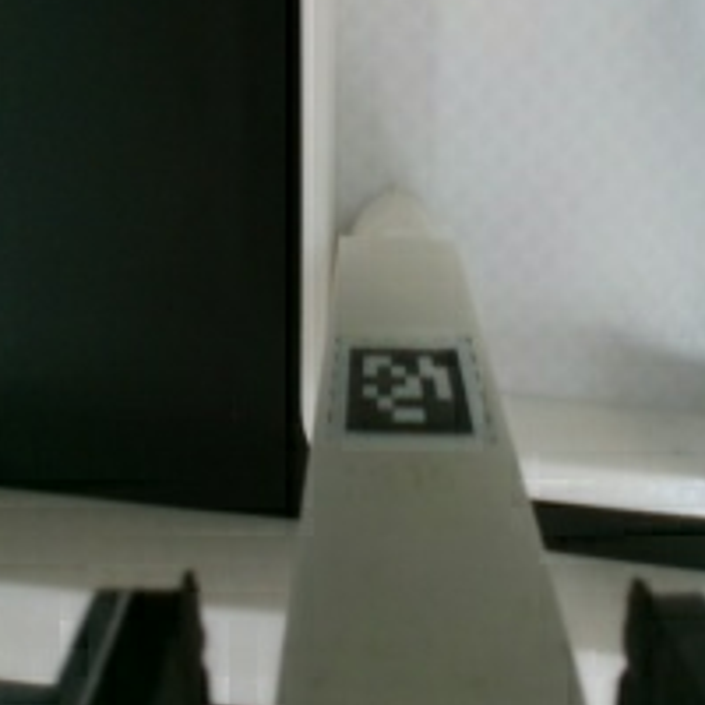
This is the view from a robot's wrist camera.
Range to the spot at <118, 68> (inches)? Round it. Tell me briefly.
Maybe 7 inches.

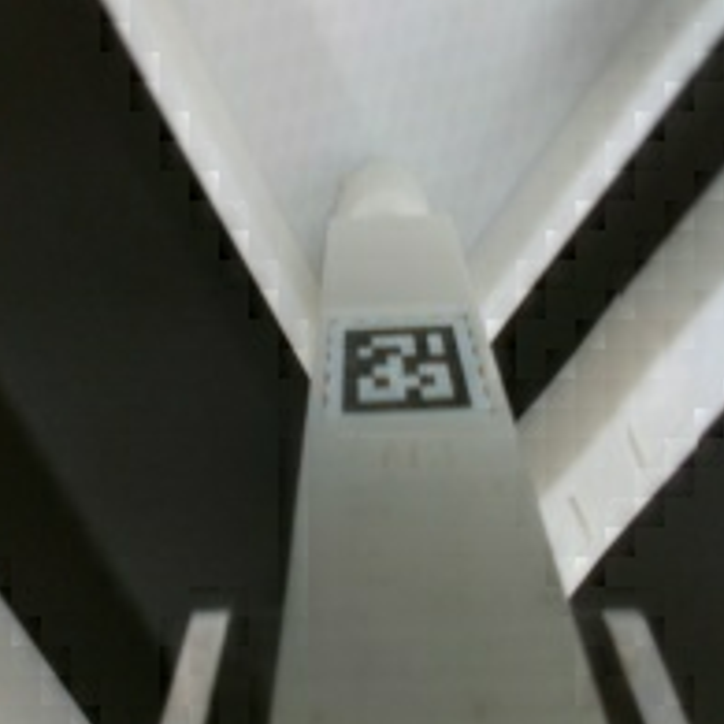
Range to the spot at <666, 35> (inches)? Round it. Tell me briefly.
Maybe 7 inches.

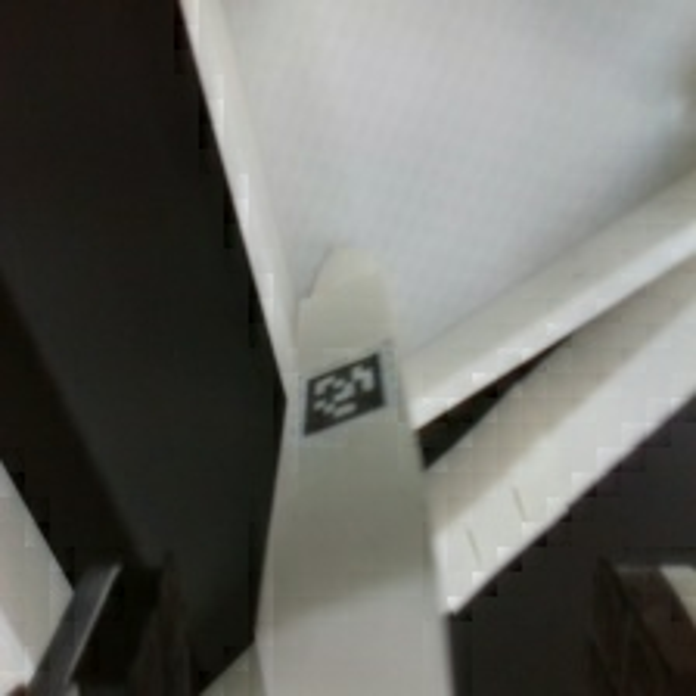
Range to the spot at <237, 560> (inches)? Round it. Tell me briefly.
Maybe 9 inches.

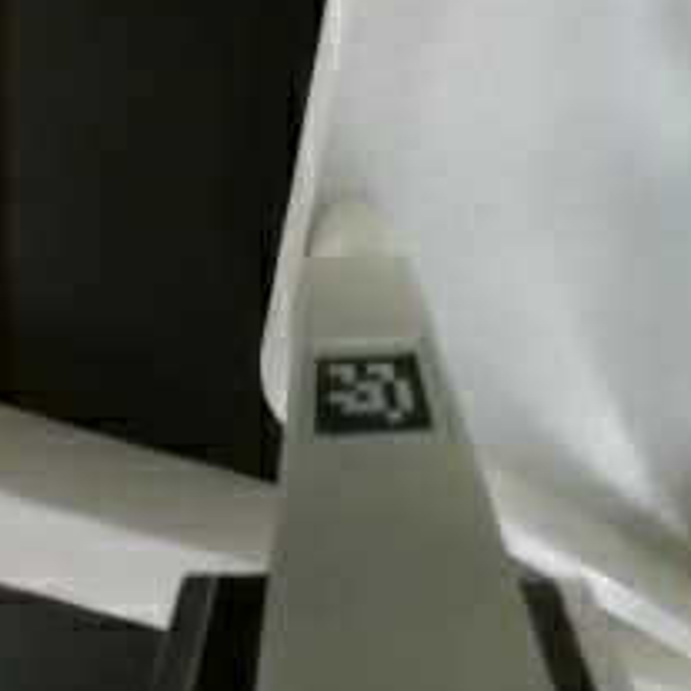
Range to the spot at <151, 492> (inches)? Round it. Tell me briefly.
Maybe 7 inches.

